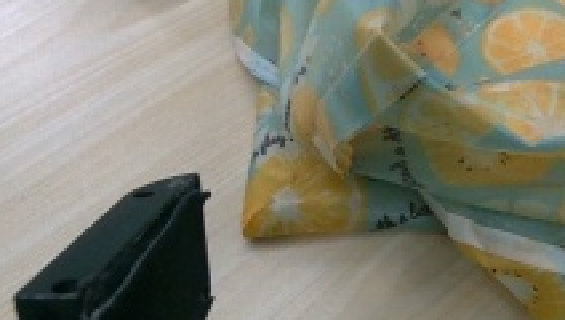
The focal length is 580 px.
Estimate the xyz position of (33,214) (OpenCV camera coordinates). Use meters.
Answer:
(-0.086, 0.019, 0.220)

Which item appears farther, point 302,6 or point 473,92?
point 302,6

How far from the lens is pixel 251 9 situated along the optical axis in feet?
0.79

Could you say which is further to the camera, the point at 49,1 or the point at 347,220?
the point at 49,1

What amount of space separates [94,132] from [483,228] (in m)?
0.15

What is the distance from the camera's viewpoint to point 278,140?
21.0 cm

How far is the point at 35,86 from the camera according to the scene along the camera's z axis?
257 millimetres

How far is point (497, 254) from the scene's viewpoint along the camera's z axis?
0.16 m

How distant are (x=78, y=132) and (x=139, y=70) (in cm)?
3.7

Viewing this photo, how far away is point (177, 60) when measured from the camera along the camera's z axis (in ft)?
0.85

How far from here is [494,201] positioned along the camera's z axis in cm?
16.2

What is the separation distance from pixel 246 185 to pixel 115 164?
2.12 inches

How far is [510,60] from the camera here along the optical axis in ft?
0.75

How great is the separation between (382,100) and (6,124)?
0.18 m

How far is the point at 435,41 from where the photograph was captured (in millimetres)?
239

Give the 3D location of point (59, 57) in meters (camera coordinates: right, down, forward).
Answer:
(-0.094, -0.044, 0.266)

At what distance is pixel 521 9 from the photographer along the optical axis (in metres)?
0.24

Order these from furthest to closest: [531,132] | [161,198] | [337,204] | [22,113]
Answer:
[22,113], [337,204], [531,132], [161,198]

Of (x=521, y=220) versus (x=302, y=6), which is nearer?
(x=521, y=220)

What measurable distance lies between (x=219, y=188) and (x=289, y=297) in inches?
1.99

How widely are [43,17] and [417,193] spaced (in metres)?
0.20

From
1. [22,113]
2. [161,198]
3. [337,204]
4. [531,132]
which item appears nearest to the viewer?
[161,198]

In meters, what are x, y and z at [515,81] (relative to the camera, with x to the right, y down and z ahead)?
(0.063, -0.021, 0.148)
